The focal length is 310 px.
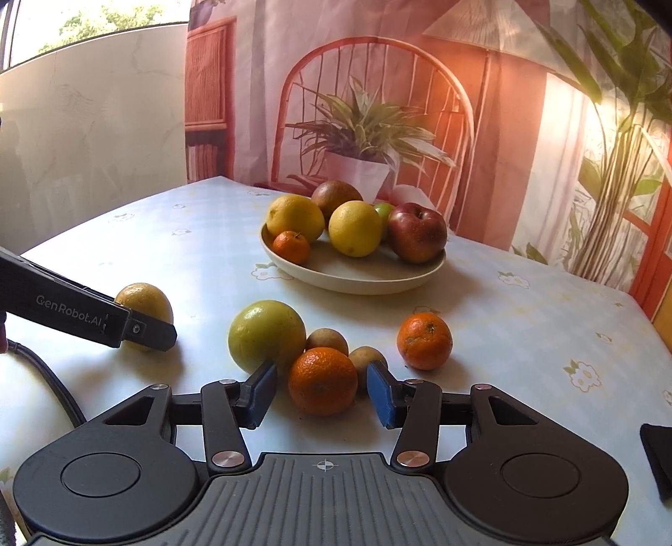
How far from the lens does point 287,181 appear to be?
0.69m

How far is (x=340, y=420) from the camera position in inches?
6.69

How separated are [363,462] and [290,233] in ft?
0.88

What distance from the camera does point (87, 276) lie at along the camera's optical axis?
288mm

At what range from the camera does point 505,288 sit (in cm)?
31.8

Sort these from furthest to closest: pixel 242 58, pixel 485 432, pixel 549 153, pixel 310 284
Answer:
pixel 242 58 > pixel 549 153 > pixel 310 284 > pixel 485 432

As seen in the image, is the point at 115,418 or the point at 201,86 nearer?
the point at 115,418

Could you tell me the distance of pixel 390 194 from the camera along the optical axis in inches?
22.86

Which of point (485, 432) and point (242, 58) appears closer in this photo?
point (485, 432)

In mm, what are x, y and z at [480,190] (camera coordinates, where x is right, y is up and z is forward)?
(292, 187, 499)

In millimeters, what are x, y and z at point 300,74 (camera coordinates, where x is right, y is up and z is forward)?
(-41, 457, 540)

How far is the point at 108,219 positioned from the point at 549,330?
64.0 cm

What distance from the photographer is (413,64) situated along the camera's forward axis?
0.43m

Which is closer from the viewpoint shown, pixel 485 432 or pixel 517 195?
pixel 485 432

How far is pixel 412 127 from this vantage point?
0.50 metres

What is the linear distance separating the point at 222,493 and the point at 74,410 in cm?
16.3

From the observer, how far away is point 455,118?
453 millimetres

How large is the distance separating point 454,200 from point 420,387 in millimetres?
529

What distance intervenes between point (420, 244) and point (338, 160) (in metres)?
0.38

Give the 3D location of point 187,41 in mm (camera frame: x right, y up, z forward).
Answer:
(-370, 696, 599)

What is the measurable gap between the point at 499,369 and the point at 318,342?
142mm

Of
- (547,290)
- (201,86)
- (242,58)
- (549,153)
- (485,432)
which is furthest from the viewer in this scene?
(201,86)

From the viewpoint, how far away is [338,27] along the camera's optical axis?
0.45 meters
